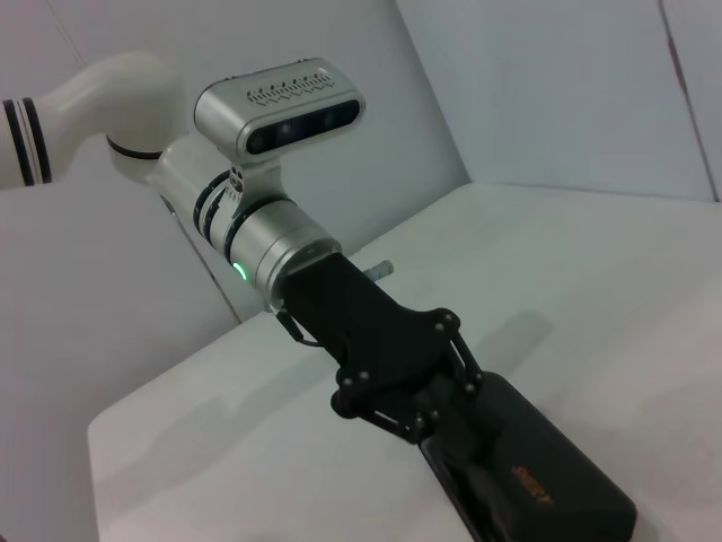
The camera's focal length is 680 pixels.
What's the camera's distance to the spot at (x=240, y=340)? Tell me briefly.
The scene depth at the spot at (x=240, y=340) is 833 millimeters.
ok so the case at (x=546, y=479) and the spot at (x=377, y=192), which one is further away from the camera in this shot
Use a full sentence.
Comparing the spot at (x=377, y=192) and the case at (x=546, y=479), the more distant object is the spot at (x=377, y=192).
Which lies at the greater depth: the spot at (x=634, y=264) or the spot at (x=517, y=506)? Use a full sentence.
Depth comparison of the spot at (x=634, y=264) and the spot at (x=517, y=506): the farther is the spot at (x=634, y=264).
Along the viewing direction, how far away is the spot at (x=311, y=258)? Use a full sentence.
Relative to the camera, the spot at (x=311, y=258) sits at a depth of 426 millimeters.
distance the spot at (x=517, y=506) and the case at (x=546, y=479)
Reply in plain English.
Straight-line distance, the spot at (x=517, y=506) to the case at (x=546, y=479): 23 millimeters.
